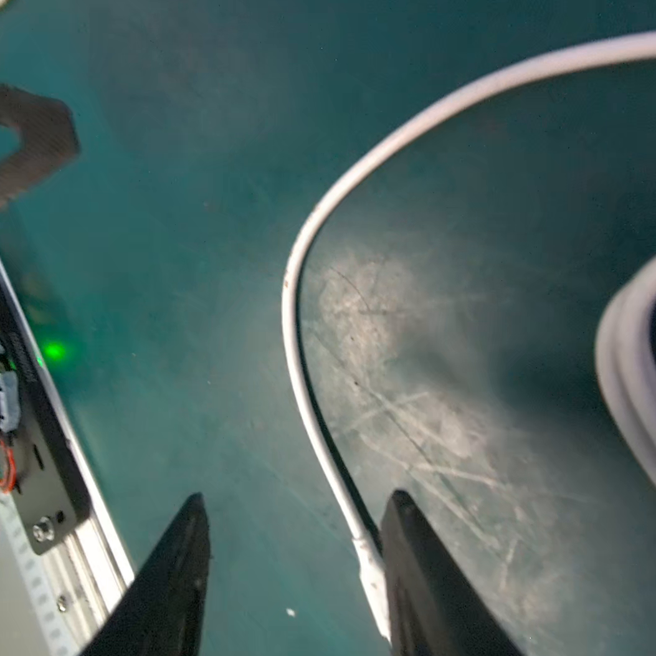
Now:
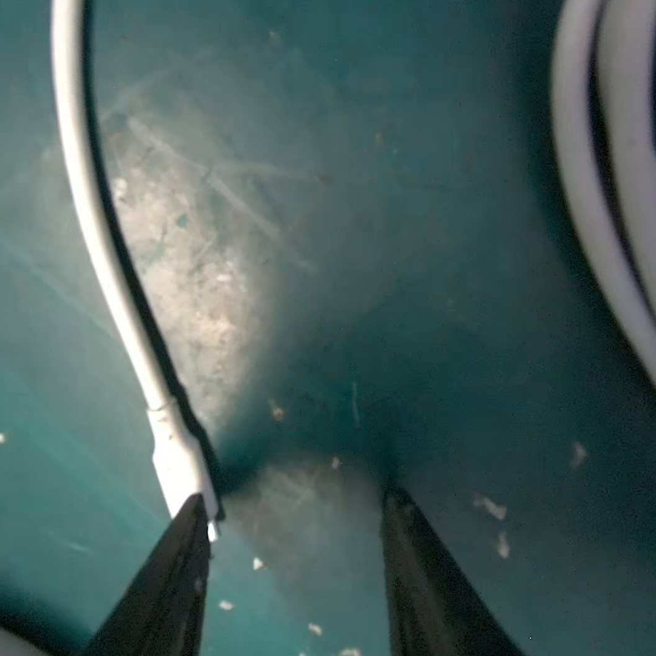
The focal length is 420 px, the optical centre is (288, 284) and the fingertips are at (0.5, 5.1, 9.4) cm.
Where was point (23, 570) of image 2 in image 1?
out of view
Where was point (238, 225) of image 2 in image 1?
[433, 503]
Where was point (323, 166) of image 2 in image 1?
[487, 473]
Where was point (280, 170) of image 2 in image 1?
[459, 472]
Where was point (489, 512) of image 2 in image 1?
out of view
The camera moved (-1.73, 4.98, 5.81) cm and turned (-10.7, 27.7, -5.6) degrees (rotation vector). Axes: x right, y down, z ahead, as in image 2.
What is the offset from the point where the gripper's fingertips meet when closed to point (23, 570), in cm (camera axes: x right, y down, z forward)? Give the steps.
In image 1: out of view, so can't triangulate
Depth: about 11.8 cm
Right of the camera: about -7.5 cm
Down from the camera: about 7.5 cm
From the fingertips = (right, down, depth) - fingertips = (-7.5, 7.5, 11.8) - (0.5, 5.1, 9.4) = (-8.0, 2.4, 2.4) cm
Is that point where the fingertips would close? no
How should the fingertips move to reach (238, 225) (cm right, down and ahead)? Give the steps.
In image 1: (433, 503)
Lens distortion: small, but non-square pixels can throw off triangulation
Depth: about 8.7 cm
Right of the camera = (x - centre x) * depth / focal length = (238 - 288) * 8.7 / 420 = -1.0 cm
Down from the camera = (y - centre y) * depth / focal length = (225 - 284) * 8.7 / 420 = -1.2 cm
From the fingertips = (right, down, depth) - fingertips = (-1.0, -1.2, 8.7) - (0.5, 5.1, 9.4) = (-1.5, -6.3, -0.7) cm
Is that point where the fingertips would close? no
